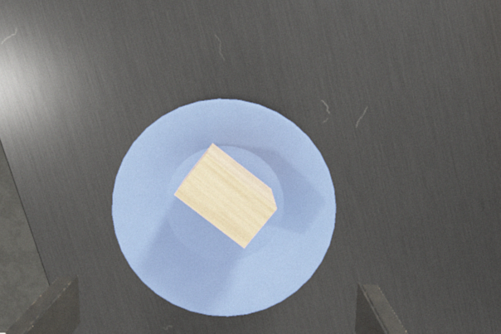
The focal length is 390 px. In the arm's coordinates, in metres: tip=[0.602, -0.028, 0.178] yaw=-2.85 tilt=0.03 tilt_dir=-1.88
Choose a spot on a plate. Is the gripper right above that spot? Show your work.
Plate: pixel (197, 246)
Where the gripper would land: (228, 204)
Gap right in the picture ≈ -0.025 m
Gap up in the picture ≈ -0.049 m
Picture right, in the arm's axes = (cos(yaw), sin(yaw)) = (cos(-2.85), sin(-2.85)) = (-0.958, -0.287)
Picture up, in the arm's axes = (-sin(yaw), cos(yaw)) = (0.287, -0.958)
Move = gap right × picture right + gap up × picture up = -0.025 × (-0.958, -0.287) + (-0.049) × (0.287, -0.958) = (0.010, 0.054) m
Target = tip + move = (0.602, -0.028) + (0.010, 0.054) = (0.612, 0.026) m
Length of the move = √(0.010² + 0.054²) = 0.055 m
Lined up (within 0.02 m)? 0.055 ≥ 0.02, so no
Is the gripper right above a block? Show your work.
Block: pixel (227, 196)
Where the gripper would land: (228, 204)
Gap right in the picture ≈ 0.000 m
Gap up in the picture ≈ 0.005 m
Picture right, in the arm's axes = (cos(yaw), sin(yaw)) = (cos(-2.85), sin(-2.85)) = (-0.958, -0.287)
Picture up, in the arm's axes = (-sin(yaw), cos(yaw)) = (0.287, -0.958)
Move = gap right × picture right + gap up × picture up = 0.000 × (-0.958, -0.287) + 0.005 × (0.287, -0.958) = (0.001, -0.005) m
Target = tip + move = (0.602, -0.028) + (0.001, -0.005) = (0.603, -0.033) m
Length of the move = √(0.001² + (-0.005)²) = 0.005 m
Lined up (within 0.02 m)? 0.005 < 0.02, so yes
